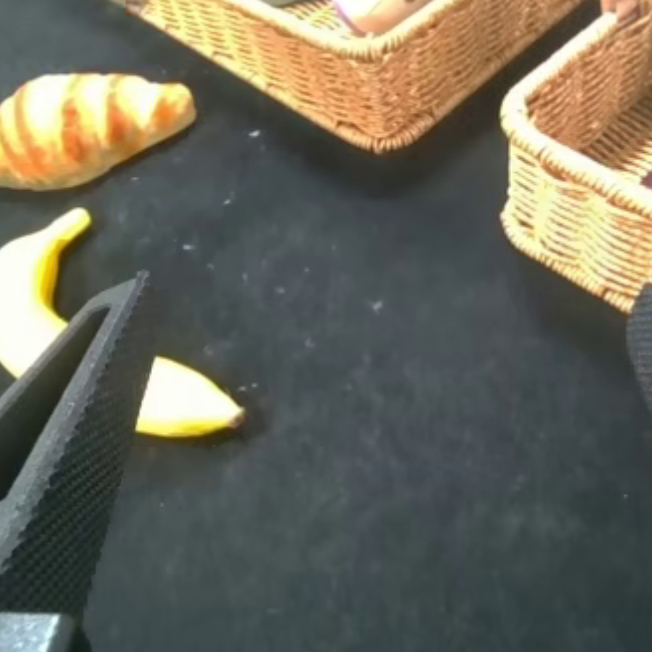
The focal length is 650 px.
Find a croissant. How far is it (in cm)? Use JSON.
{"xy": [76, 120], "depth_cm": 39.1}
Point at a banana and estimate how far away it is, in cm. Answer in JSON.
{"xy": [186, 407], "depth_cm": 27.9}
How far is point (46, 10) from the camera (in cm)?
54.9
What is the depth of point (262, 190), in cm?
37.5
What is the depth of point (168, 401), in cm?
28.0
